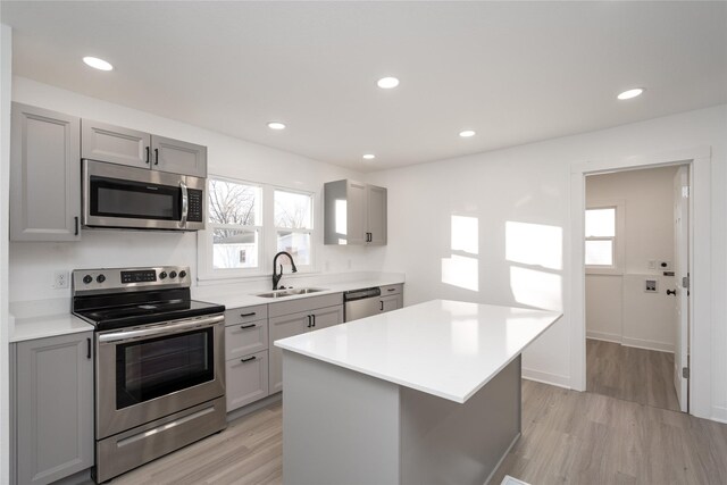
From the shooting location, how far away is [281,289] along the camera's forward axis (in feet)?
12.3

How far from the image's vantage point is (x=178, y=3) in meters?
1.56

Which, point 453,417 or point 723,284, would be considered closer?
point 453,417

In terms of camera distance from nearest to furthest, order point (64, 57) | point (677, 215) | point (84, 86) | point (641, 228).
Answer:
point (64, 57)
point (84, 86)
point (677, 215)
point (641, 228)

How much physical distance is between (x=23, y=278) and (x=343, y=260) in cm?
309

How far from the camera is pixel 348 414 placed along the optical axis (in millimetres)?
1478

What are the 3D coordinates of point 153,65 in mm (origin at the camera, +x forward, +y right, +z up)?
(2076, -1248, 1055)

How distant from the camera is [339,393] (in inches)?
59.3

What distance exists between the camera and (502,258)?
12.5 feet

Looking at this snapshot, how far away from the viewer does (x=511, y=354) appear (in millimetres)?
1520

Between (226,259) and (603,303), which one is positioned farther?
(603,303)

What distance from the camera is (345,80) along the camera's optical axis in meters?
2.27

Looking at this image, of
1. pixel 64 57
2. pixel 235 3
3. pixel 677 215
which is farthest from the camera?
pixel 677 215

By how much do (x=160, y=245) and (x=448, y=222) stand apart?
120 inches

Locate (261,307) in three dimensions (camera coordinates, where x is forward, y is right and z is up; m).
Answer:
(2.93, -0.85, -0.54)

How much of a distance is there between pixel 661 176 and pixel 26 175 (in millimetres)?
6282

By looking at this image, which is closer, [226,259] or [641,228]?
[226,259]

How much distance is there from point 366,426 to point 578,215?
2.96 metres

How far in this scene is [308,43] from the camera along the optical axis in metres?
1.87

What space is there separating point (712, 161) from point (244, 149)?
13.2ft

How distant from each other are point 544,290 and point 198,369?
321 cm

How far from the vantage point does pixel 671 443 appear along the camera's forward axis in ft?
7.95

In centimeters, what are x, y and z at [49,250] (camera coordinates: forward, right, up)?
(230, -208, -5)
